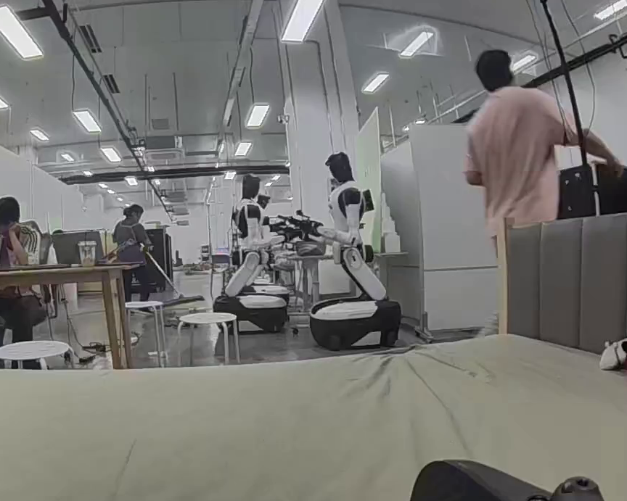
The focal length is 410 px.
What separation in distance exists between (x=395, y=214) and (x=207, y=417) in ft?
11.139

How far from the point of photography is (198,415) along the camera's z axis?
68.5 centimetres

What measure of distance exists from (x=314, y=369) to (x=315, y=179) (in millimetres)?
5293

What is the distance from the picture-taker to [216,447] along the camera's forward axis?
564 millimetres

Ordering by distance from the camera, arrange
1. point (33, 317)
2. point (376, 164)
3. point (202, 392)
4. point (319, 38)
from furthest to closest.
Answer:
point (319, 38) → point (376, 164) → point (33, 317) → point (202, 392)

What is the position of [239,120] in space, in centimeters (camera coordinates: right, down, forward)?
(-128.2, -243.2, 741.2)

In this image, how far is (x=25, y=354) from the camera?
3.772 feet

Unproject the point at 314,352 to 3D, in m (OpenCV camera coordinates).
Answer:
(0.028, 0.779, 3.167)

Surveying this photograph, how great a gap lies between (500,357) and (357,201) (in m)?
2.207

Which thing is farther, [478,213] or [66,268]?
[478,213]

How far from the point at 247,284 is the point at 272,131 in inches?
168.38

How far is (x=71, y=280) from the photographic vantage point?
5.684 ft

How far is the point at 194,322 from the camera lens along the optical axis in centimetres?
205.2

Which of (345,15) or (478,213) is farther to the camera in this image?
(345,15)

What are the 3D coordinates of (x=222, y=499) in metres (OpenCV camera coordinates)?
(-0.090, 0.295, 0.424)

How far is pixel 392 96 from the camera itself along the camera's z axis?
7.444m

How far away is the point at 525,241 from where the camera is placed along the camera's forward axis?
1.229 m

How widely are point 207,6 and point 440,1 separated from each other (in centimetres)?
386.9

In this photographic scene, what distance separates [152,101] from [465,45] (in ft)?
20.078

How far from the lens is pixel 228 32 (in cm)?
620.1

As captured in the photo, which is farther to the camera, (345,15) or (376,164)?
(345,15)

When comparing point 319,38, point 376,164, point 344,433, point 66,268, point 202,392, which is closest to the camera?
point 344,433

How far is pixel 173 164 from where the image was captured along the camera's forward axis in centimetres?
753.2
